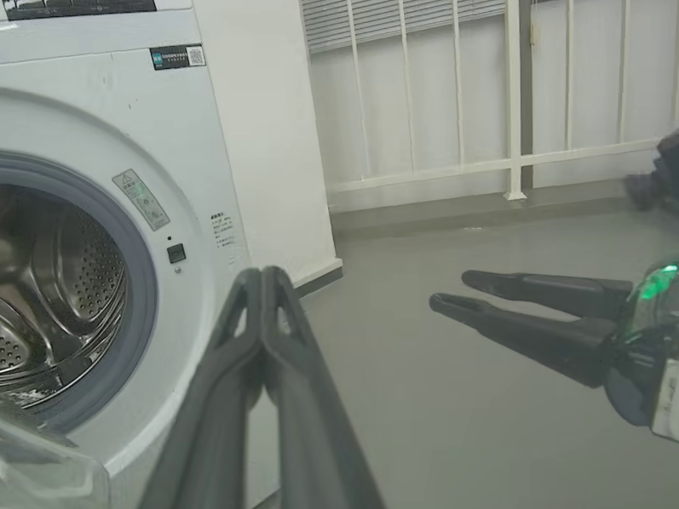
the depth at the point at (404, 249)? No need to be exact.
approximately 1754 mm
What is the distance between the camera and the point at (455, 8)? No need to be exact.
approximately 1545 mm
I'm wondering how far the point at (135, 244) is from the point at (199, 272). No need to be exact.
approximately 94 mm
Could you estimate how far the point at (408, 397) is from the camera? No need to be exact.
approximately 936 mm
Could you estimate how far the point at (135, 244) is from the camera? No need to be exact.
approximately 480 mm
